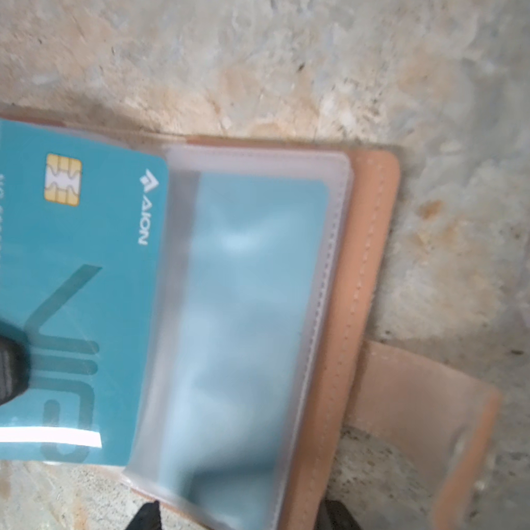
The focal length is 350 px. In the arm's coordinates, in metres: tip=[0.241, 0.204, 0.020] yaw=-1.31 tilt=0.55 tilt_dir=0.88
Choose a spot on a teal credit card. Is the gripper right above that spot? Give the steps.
Teal credit card: pixel (53, 201)
Going straight down, the gripper lands at: (254, 499)
Gap right in the picture ≈ -0.048 m
Gap up in the picture ≈ 0.078 m
Picture right, in the arm's axes = (cos(yaw), sin(yaw)) = (cos(-1.31), sin(-1.31)) = (0.258, -0.966)
Picture up, in the arm's axes = (-sin(yaw), cos(yaw)) = (0.966, 0.258)
Move = gap right · picture right + gap up · picture up = -0.048 · (0.258, -0.966) + 0.078 · (0.966, 0.258) = (0.063, 0.066) m
New position = tip + move = (0.241, 0.204) + (0.063, 0.066) = (0.304, 0.270) m
Length of the move = √(0.063² + 0.066²) = 0.091 m
Lined up (within 0.02 m)? 0.091 ≥ 0.02, so no
